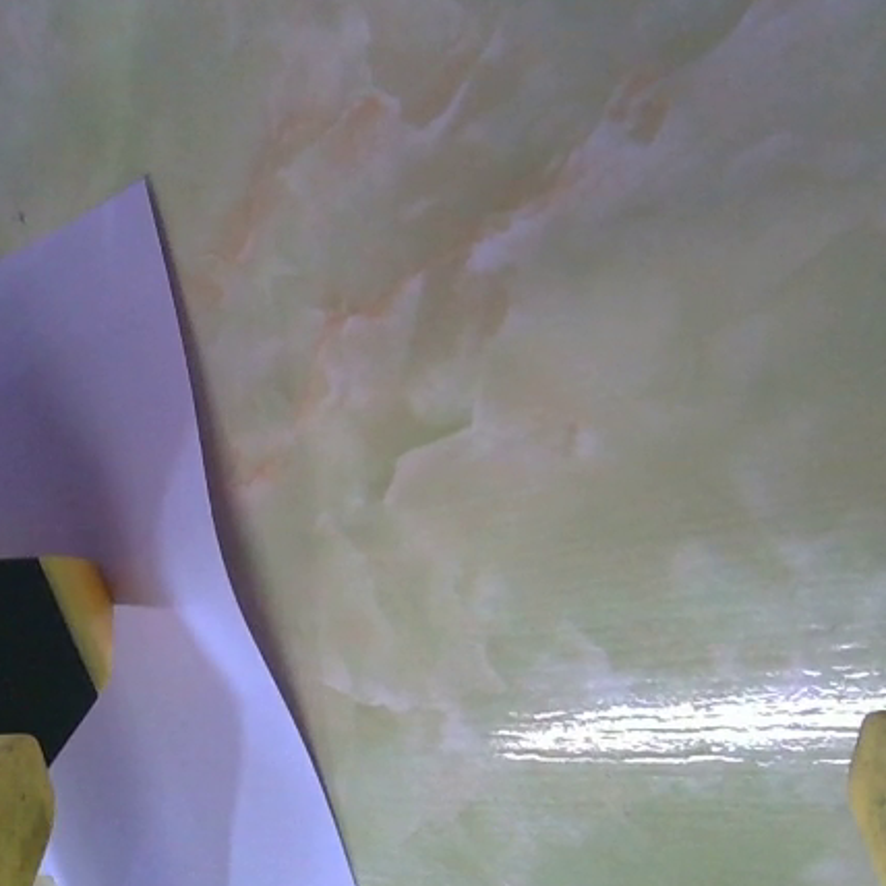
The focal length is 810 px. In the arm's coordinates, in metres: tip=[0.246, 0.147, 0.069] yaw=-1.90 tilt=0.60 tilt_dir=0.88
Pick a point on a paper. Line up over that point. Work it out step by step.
Paper: pixel (23, 377)
Spot straight below the gripper: (624, 588)
Offset right in the picture ≈ -0.166 m
Offset up in the picture ≈ 0.029 m
Picture right, in the arm's axes = (cos(yaw), sin(yaw)) = (cos(-1.90), sin(-1.90)) = (-0.323, -0.946)
Picture up, in the arm's axes = (-sin(yaw), cos(yaw)) = (0.946, -0.323)
Move = offset right × picture right + offset up × picture up = -0.166 × (-0.323, -0.946) + 0.029 × (0.946, -0.323) = (0.081, 0.148) m
Target = tip + move = (0.246, 0.147) + (0.081, 0.148) = (0.327, 0.295) m
Length of the move = √(0.081² + 0.148²) = 0.169 m
Lined up before the move (within 0.02 m)? 0.169 ≥ 0.02, so no
